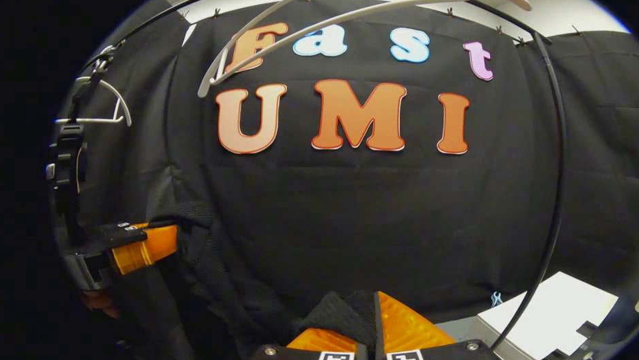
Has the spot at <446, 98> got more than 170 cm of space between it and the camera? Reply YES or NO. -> NO
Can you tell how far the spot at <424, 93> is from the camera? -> around 90.2 cm
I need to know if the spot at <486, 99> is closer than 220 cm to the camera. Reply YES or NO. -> YES
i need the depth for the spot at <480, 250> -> around 96.7 cm
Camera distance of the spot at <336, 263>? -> around 95.9 cm
